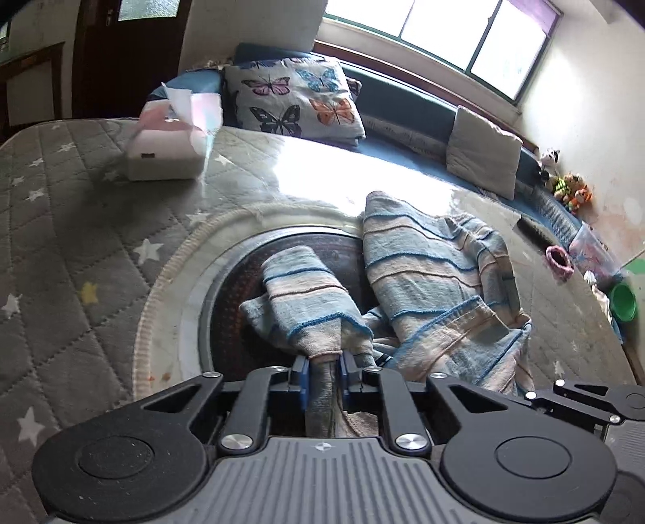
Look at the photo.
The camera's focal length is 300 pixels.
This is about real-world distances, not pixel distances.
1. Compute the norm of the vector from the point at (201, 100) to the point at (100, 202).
146 mm.
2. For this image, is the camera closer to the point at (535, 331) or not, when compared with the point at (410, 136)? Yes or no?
Yes.
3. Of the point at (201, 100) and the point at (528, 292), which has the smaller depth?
The point at (201, 100).
